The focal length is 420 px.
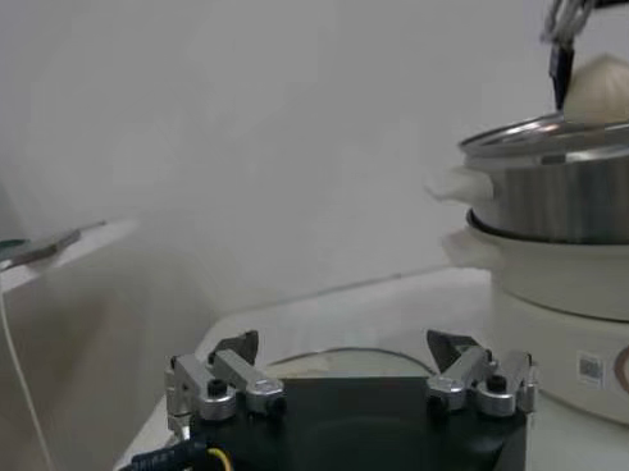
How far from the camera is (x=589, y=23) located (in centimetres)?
60.8

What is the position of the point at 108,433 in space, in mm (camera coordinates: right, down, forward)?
(-417, 400, 848)

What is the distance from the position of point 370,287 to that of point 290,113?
0.314 metres

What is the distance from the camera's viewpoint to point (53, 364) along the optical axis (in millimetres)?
821

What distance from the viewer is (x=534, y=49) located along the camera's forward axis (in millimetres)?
624

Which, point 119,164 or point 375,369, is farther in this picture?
point 119,164

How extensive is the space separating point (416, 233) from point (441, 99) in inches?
8.53

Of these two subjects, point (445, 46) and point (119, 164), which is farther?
point (119, 164)

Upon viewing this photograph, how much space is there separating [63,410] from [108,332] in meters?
0.210

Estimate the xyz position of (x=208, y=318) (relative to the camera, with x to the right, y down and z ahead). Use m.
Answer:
(-0.194, 0.151, 0.771)

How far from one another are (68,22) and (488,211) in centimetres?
70.7

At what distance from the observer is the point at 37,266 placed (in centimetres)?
42.0

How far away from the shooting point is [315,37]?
2.124 ft

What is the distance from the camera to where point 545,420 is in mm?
324

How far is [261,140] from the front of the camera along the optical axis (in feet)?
2.263

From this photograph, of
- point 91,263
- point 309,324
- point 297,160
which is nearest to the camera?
point 309,324

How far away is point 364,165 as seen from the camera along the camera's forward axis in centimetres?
68.5

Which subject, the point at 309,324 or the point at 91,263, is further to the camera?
the point at 91,263

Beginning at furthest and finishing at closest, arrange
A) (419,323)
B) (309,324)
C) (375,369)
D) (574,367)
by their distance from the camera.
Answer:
(309,324), (419,323), (375,369), (574,367)

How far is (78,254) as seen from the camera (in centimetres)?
50.0

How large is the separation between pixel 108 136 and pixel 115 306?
1.007ft

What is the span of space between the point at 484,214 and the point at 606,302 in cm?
11.4

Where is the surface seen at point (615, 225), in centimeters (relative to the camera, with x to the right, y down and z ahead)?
(18.5, -0.6, 25.3)
